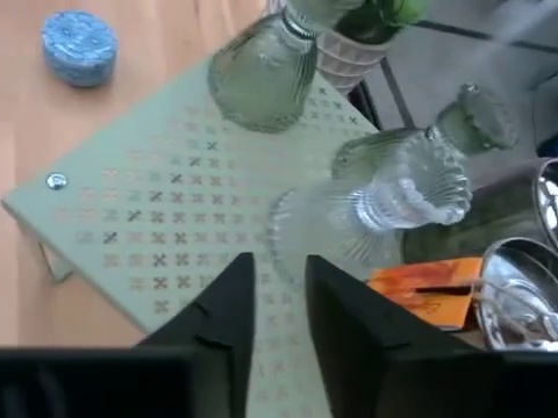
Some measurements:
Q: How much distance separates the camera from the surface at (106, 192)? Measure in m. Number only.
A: 0.177
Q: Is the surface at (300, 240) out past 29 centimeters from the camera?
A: no
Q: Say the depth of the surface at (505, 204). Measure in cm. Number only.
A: 22.3
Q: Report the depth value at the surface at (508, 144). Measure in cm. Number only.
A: 20.4
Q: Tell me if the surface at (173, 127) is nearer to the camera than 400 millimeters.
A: yes
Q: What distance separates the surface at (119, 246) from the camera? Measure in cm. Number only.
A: 17.0
